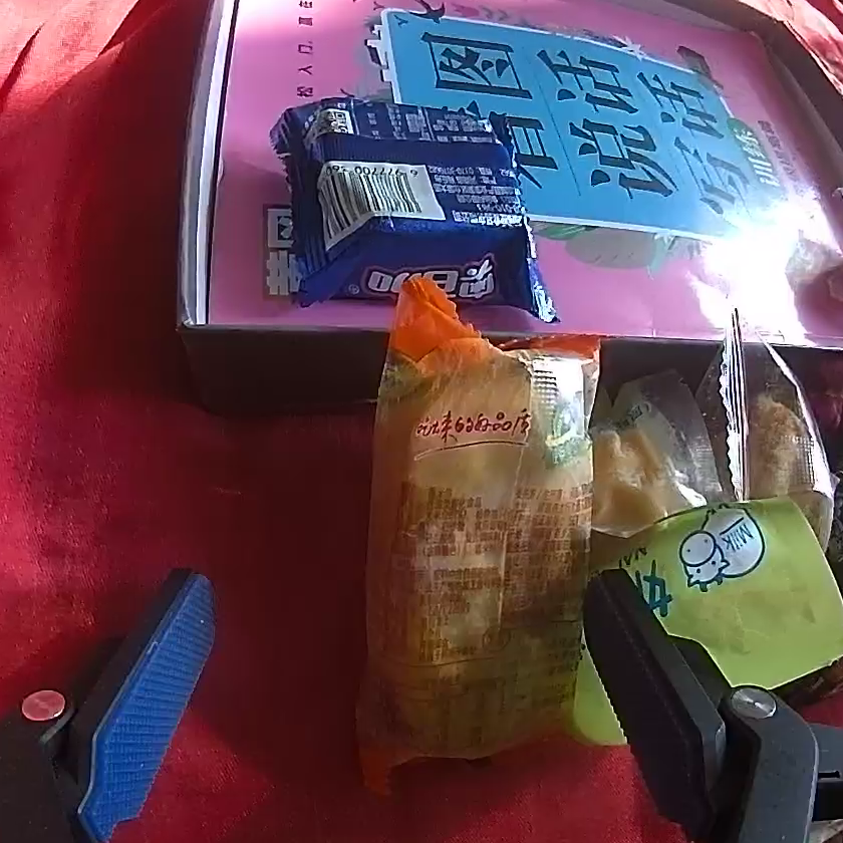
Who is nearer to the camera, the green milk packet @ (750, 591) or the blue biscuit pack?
The green milk packet

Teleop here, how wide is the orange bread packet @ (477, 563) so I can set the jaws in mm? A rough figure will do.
43 mm

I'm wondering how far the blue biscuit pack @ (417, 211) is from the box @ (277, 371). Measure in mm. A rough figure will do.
50 mm

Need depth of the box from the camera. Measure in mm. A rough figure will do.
130 mm

